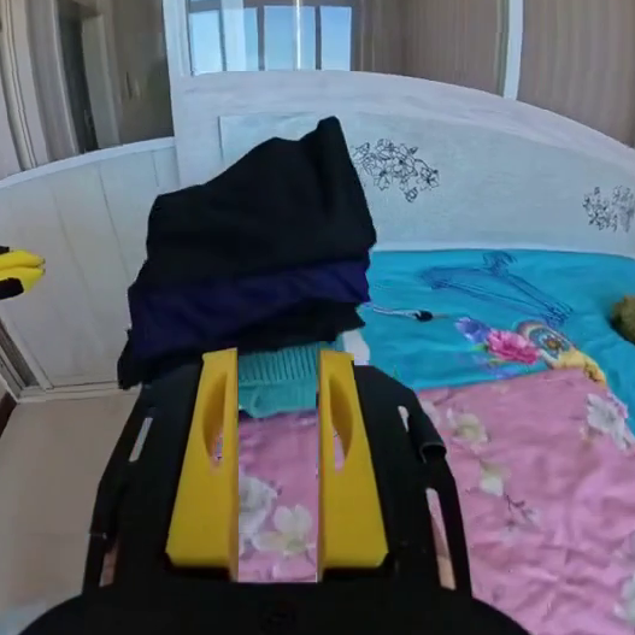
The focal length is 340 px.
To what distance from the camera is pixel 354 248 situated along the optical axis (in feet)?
1.269

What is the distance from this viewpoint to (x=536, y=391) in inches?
21.86

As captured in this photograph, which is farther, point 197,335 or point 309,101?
point 309,101

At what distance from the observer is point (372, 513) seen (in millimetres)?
64

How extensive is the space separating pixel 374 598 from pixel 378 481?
0.029m

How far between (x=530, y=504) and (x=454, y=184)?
32.23 inches

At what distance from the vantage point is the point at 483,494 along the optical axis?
39.1 centimetres

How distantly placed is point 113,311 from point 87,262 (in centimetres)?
20.2

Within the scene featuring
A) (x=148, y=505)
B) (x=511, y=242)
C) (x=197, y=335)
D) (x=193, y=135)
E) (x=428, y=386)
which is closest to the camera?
(x=148, y=505)

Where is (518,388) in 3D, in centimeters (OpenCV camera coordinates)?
(37.5, 12.2, 56.2)

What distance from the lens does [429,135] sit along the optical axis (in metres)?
0.822

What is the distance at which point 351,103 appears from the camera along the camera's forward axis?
76.1 cm

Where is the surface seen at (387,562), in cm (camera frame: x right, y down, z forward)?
(1.5, 4.7, 5.5)

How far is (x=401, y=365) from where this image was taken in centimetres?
61.5

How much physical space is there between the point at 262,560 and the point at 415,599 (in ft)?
1.182

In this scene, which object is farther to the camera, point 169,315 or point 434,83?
point 434,83

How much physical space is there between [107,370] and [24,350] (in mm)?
386

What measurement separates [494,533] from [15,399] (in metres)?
1.774

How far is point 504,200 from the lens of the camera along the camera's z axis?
3.096ft

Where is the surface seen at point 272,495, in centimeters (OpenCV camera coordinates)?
(-5.3, 22.2, 38.4)

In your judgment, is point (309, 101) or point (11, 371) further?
point (11, 371)

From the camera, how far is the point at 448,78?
2.967ft

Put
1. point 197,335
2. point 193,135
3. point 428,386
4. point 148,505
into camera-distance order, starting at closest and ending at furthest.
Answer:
point 148,505
point 197,335
point 428,386
point 193,135
